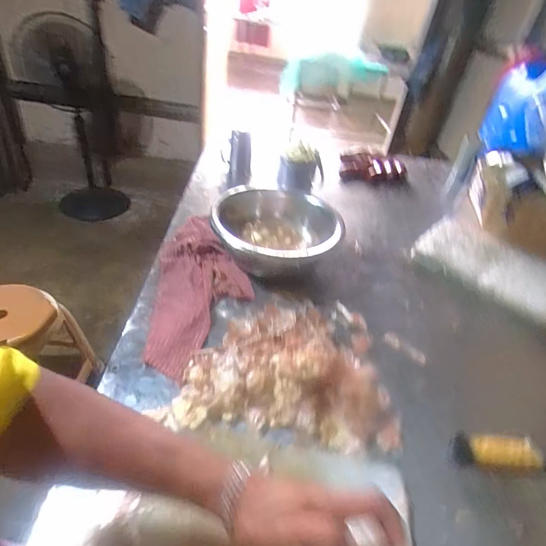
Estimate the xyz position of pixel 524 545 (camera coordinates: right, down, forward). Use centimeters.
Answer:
(31.5, 34.1, 46.5)

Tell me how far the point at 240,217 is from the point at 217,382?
459mm

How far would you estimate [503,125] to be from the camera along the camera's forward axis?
1247 millimetres

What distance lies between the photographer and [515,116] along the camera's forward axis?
118.5 centimetres

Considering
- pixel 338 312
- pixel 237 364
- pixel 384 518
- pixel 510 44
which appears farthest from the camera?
pixel 510 44

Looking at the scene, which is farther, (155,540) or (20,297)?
(20,297)

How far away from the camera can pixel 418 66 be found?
2052 millimetres

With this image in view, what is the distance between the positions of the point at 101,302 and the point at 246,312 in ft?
3.91

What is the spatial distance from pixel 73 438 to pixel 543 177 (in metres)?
1.33

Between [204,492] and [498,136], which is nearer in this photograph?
[204,492]

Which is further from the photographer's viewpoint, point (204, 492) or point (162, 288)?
point (162, 288)

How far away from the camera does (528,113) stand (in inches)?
44.47

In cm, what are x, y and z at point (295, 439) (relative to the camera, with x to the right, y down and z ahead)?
(3.3, 24.3, 54.0)

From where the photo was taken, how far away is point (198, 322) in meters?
0.69

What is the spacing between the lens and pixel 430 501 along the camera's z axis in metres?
0.50

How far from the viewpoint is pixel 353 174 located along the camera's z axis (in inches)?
49.88

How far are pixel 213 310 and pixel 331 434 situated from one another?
31.1 centimetres

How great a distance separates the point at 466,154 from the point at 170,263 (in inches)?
47.03

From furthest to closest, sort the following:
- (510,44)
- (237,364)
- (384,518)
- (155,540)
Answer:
1. (510,44)
2. (237,364)
3. (155,540)
4. (384,518)

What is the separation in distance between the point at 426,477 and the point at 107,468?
1.413ft

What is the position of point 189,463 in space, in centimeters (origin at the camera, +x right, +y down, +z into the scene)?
(-7.2, 16.5, 32.2)

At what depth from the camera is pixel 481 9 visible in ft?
5.81

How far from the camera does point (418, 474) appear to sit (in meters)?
0.52
